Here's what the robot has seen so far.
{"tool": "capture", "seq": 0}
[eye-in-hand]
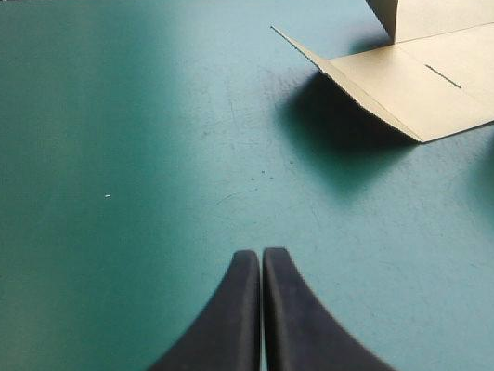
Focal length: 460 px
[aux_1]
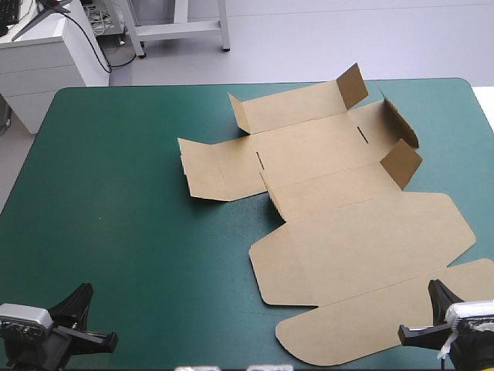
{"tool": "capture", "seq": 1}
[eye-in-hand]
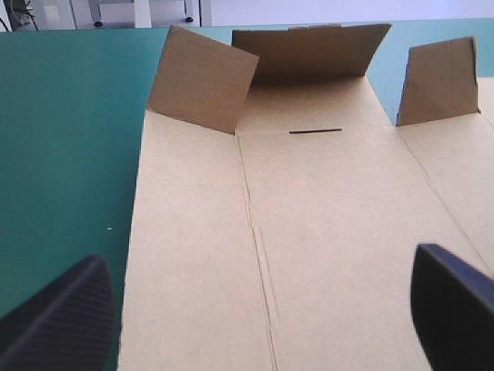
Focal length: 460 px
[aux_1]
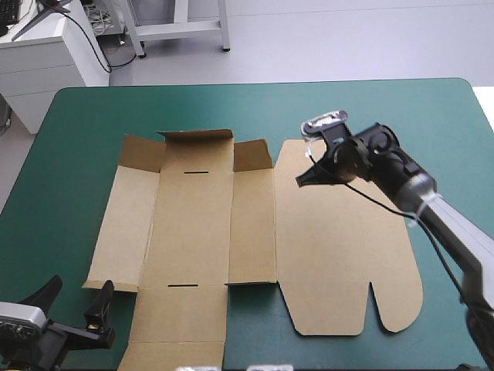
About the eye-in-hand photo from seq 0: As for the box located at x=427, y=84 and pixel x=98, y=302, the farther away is the box located at x=427, y=84.
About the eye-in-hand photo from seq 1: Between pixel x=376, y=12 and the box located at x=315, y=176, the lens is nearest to the box located at x=315, y=176.
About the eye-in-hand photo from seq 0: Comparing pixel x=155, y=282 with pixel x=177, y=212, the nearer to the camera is pixel x=155, y=282.
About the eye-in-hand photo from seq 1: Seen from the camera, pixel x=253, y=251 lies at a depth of 373 mm.
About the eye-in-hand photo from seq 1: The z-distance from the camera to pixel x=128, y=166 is 458 mm.
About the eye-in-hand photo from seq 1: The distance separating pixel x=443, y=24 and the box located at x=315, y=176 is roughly 480 mm.
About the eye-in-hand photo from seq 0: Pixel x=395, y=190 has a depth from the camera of 393 mm.
